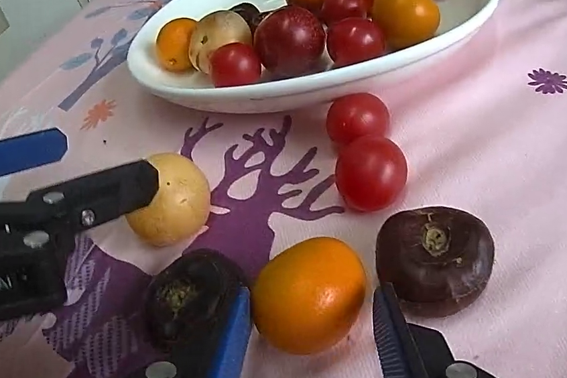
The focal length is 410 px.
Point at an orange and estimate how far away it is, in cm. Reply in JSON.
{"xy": [309, 294], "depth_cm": 11.4}
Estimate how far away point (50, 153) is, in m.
0.19
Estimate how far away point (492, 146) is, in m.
0.18
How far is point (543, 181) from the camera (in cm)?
15.9
